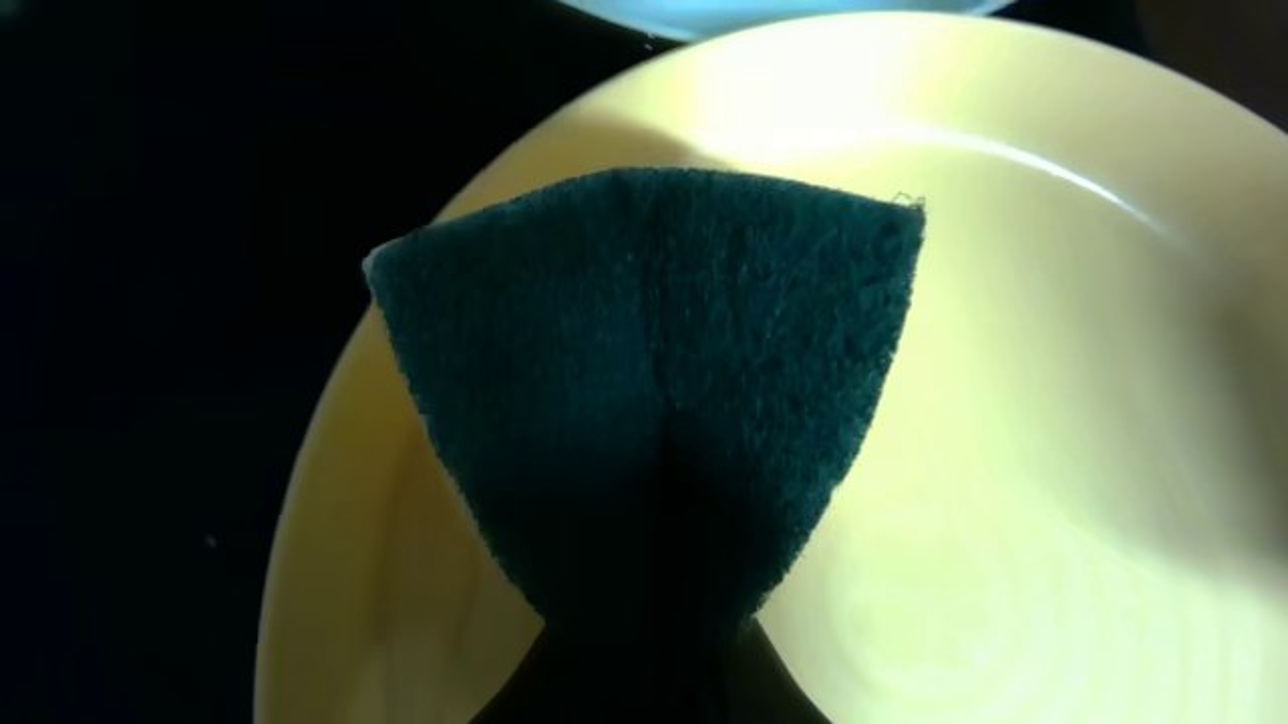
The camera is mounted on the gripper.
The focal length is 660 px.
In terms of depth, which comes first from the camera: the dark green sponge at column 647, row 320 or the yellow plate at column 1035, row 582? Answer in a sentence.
In the comparison between the dark green sponge at column 647, row 320 and the yellow plate at column 1035, row 582, the closer to the camera is the dark green sponge.
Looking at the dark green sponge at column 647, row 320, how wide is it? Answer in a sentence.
The breadth of the dark green sponge at column 647, row 320 is about 5.0cm.
